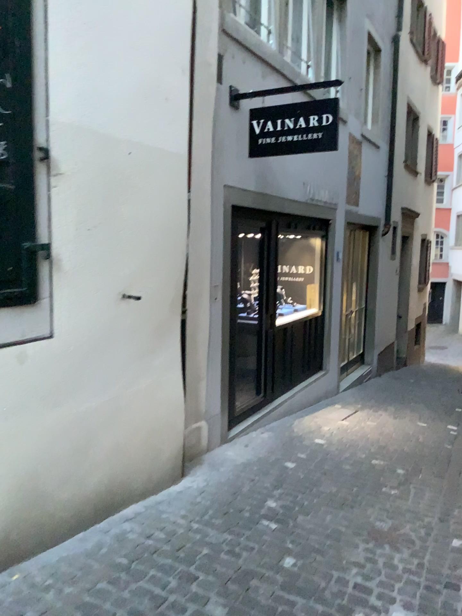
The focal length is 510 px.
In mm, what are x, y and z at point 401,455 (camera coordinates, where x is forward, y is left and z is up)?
(4793, -1599, -1430)

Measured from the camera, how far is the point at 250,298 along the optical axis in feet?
16.1

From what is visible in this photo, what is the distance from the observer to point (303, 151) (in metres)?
4.08

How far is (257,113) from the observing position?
4.20 meters

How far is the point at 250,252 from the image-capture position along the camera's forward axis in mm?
4891

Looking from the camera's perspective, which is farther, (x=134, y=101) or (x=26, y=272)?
(x=134, y=101)

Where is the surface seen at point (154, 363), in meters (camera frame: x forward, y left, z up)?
(3.14, 0.46, -0.38)

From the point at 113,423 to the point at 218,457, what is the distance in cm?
162

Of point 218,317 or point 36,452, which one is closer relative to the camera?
point 36,452

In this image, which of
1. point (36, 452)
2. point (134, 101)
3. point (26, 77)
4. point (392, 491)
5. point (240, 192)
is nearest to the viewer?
point (26, 77)

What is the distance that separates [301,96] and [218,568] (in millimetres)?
3407

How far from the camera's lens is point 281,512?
3.21 m

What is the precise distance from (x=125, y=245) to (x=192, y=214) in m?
1.09

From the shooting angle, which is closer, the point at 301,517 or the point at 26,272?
the point at 26,272

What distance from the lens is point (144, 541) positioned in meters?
2.66

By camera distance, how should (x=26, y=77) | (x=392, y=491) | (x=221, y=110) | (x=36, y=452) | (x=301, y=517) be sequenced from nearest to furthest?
1. (x=26, y=77)
2. (x=36, y=452)
3. (x=301, y=517)
4. (x=392, y=491)
5. (x=221, y=110)

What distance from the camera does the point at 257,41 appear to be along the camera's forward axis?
4.47 m

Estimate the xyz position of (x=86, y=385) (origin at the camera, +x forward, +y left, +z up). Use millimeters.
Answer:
(2627, 732, -427)

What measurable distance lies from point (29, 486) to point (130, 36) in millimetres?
2279

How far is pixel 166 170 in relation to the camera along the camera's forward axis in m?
3.06

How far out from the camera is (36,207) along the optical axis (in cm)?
226

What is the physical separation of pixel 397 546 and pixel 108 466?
170cm

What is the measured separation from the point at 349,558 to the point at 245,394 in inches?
93.6
